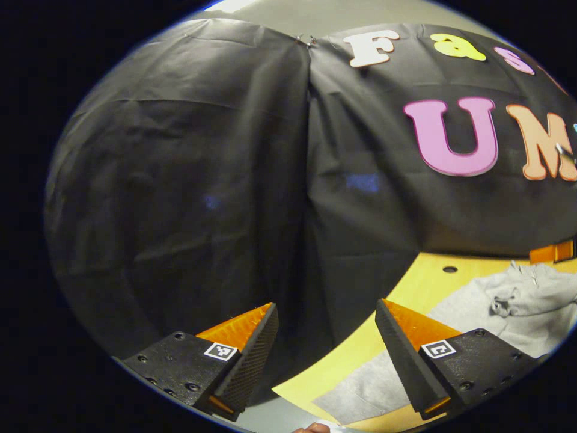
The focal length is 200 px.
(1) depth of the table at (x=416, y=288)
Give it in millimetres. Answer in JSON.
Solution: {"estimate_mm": 397}
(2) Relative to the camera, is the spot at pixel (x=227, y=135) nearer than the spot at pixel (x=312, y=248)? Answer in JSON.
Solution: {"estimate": true}
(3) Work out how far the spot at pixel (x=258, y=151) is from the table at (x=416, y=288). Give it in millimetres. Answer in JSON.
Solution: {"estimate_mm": 620}
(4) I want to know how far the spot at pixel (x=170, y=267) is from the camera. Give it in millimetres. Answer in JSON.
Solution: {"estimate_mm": 347}
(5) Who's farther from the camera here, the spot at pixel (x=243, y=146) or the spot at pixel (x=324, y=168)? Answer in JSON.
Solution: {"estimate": "spot at pixel (x=324, y=168)"}
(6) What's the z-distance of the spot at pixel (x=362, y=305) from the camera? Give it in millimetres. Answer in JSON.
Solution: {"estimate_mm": 709}
